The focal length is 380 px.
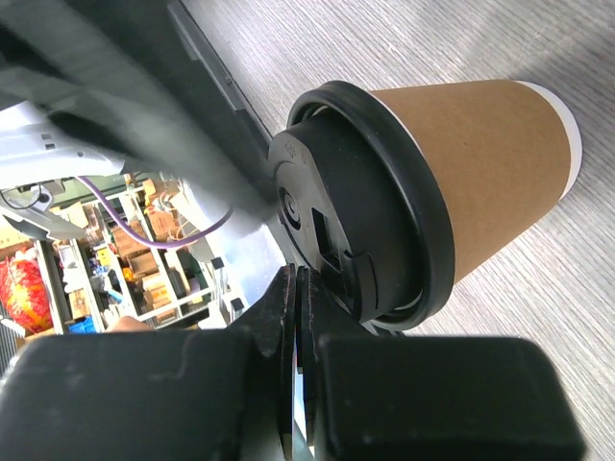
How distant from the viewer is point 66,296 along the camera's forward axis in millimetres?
3448

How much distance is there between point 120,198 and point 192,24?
12.725 feet

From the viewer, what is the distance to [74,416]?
3.0 cm

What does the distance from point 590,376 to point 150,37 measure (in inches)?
8.71

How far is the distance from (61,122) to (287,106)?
0.836ft

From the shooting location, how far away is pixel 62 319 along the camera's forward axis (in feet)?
10.840

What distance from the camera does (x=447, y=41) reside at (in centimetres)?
17.9

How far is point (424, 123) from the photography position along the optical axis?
11.2cm

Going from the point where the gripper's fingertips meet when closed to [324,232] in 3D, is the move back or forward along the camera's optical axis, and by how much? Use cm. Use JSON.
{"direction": "back", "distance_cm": 2.9}

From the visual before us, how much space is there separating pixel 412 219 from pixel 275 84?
0.958ft

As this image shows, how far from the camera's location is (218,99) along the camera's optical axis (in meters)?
0.089

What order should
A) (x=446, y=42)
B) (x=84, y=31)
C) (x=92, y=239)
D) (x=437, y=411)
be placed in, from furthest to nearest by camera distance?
(x=92, y=239) → (x=446, y=42) → (x=84, y=31) → (x=437, y=411)

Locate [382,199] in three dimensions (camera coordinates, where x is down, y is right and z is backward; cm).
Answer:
(-0.9, 2.0, -10.4)

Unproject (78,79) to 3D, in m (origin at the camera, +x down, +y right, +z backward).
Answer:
(-0.036, -0.054, -0.088)

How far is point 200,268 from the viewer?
372.7 cm

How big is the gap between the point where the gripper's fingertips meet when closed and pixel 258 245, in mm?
443

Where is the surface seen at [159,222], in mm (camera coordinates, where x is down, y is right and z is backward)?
(-81, -1558, -3925)

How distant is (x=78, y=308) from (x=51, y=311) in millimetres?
206

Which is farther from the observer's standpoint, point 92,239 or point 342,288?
point 92,239

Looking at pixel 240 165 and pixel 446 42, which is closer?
pixel 240 165

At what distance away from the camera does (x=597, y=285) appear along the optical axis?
158 mm

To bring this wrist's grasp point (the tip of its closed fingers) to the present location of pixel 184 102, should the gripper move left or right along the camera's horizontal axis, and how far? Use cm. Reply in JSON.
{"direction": "left", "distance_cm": 2.5}

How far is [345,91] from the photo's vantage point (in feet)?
0.371

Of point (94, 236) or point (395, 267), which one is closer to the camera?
point (395, 267)

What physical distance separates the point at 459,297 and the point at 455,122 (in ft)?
0.488

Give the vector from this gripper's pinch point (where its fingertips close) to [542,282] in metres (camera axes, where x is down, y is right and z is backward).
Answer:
(0.007, 0.115, -0.031)

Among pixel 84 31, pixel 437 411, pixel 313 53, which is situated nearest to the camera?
pixel 437 411
